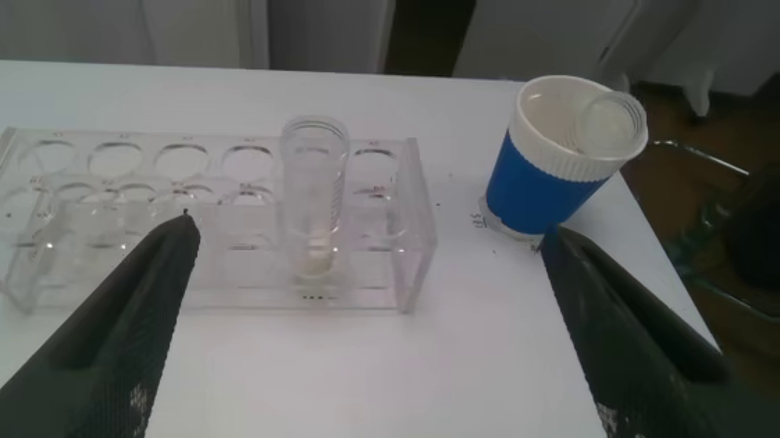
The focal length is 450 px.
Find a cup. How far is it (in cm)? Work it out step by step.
Location: (577, 125)
Opposite edges: (541, 234), (594, 82)
Size in pixels = sqrt((594 - 541)^2 + (234 - 82)^2) = 161 px
Actual size ≈ 10.1 cm
Depth = focal length * actual size / size in pixels = 450 * 10.1 / 161 = 28.2 cm
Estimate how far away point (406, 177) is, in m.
0.260
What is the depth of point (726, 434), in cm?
6.7
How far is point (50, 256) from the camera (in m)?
0.275
